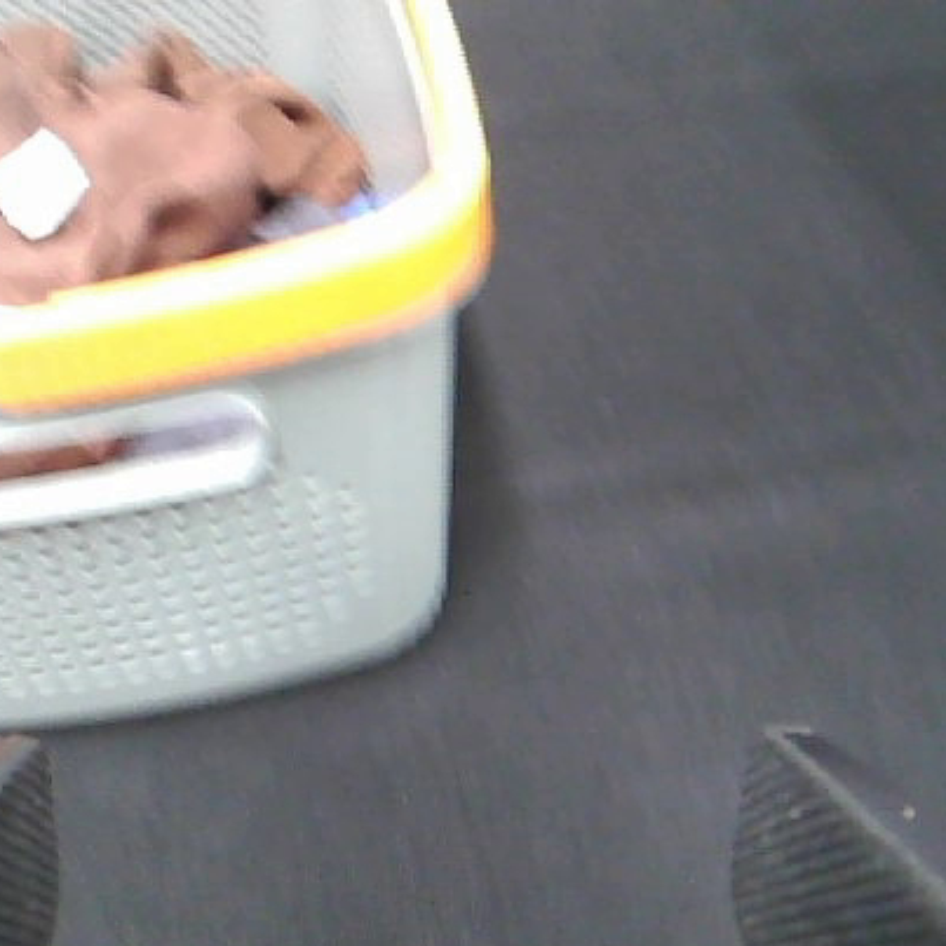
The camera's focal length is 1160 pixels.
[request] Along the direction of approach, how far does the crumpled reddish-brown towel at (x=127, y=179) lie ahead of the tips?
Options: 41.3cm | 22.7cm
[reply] 41.3cm
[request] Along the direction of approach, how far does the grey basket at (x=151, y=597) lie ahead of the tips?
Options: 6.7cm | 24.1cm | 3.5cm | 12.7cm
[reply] 24.1cm
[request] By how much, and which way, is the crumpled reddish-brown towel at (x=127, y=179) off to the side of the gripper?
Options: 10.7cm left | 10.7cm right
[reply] 10.7cm left
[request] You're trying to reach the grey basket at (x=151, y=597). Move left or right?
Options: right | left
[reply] left
